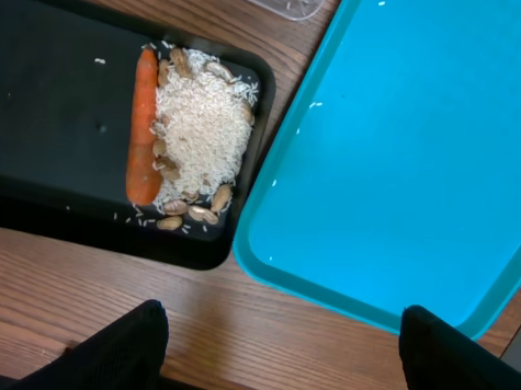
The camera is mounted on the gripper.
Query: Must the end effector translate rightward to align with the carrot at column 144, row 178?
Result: no
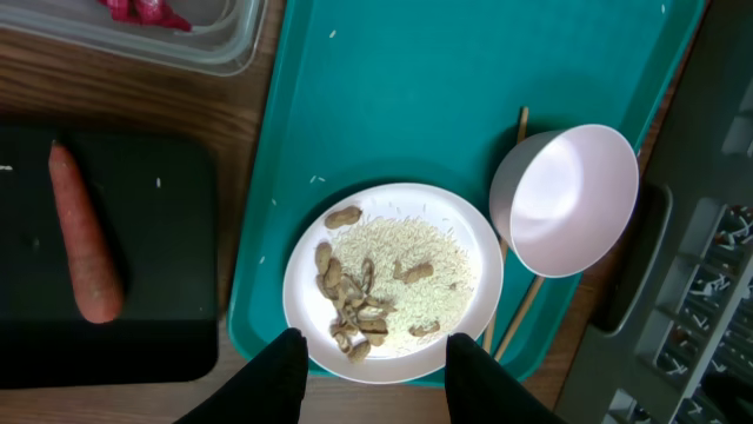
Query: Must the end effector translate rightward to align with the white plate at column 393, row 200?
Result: yes
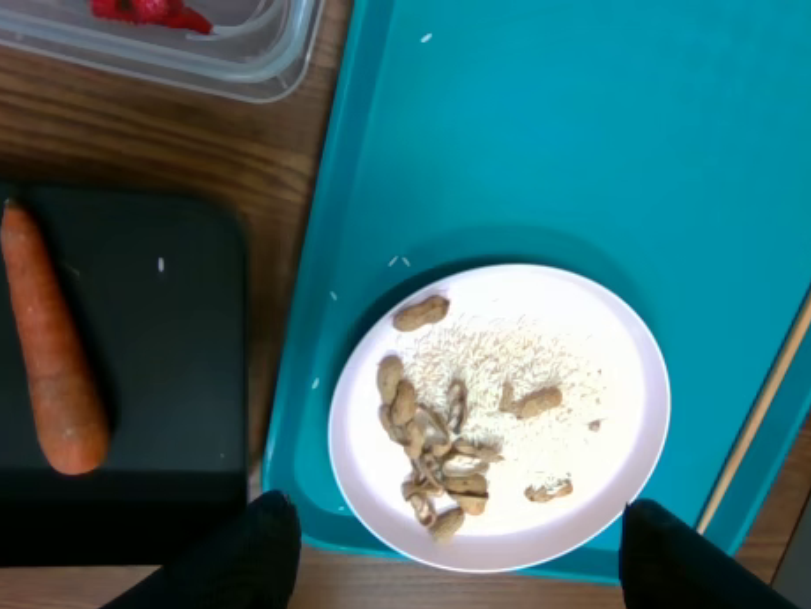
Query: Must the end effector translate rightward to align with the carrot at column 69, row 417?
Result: no
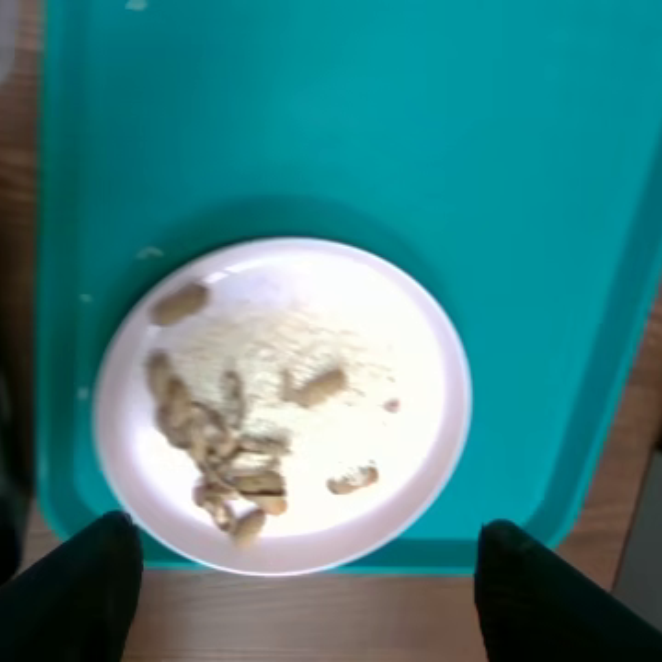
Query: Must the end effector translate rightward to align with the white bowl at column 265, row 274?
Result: no
